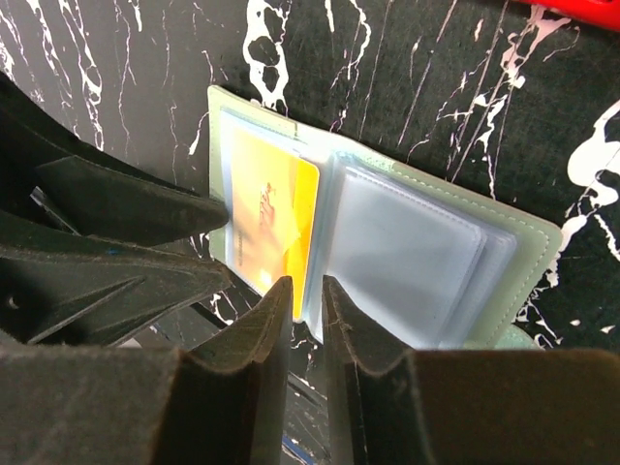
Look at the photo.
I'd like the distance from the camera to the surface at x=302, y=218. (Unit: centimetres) approx. 16.6 cm
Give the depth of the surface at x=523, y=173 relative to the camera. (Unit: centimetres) approx. 11.6 cm
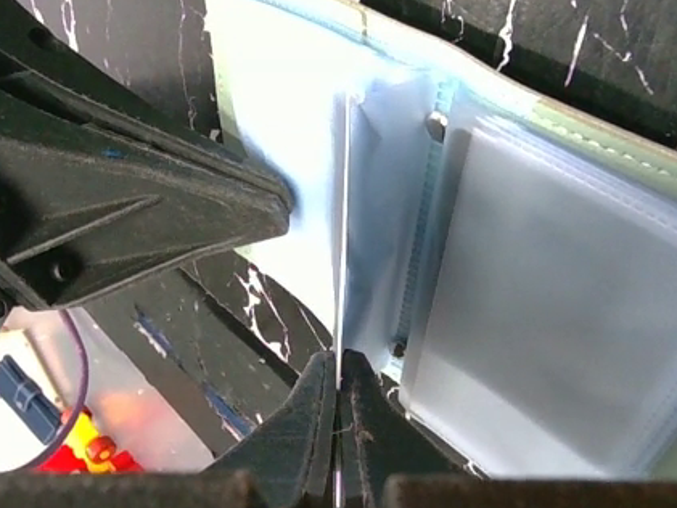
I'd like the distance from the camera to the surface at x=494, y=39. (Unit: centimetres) approx. 12.3 cm
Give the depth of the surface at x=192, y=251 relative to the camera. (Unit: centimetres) approx. 18.2 cm
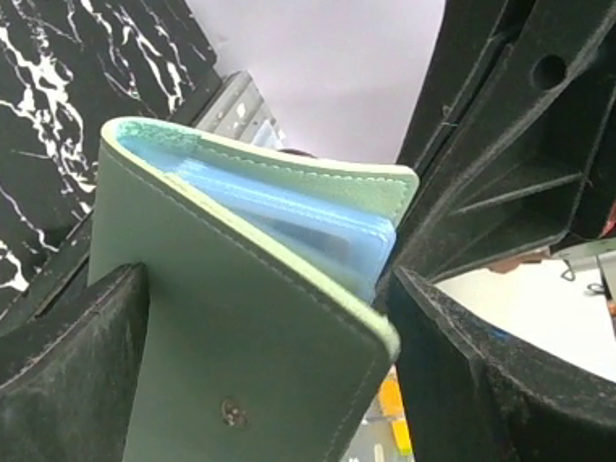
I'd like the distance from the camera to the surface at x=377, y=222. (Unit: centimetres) approx. 15.6 cm
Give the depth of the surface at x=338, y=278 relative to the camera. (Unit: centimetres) approx. 15.7 cm
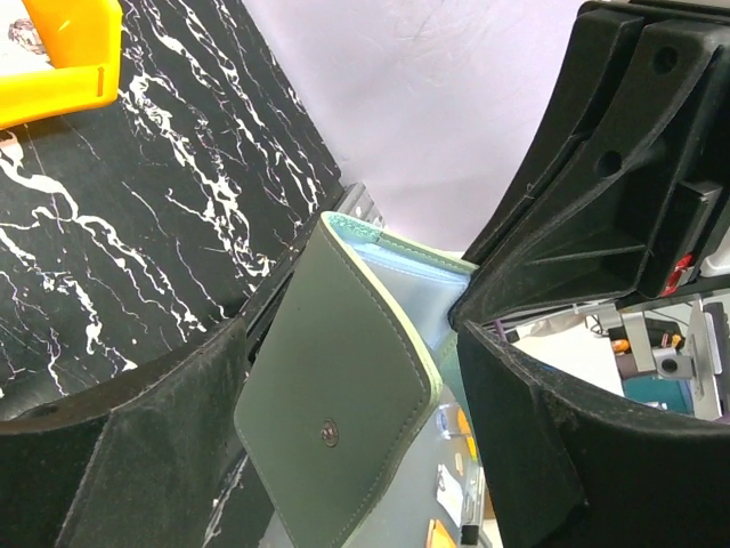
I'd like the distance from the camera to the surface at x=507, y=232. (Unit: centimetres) approx. 17.5 cm
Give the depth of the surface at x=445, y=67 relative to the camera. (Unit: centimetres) approx. 56.7 cm
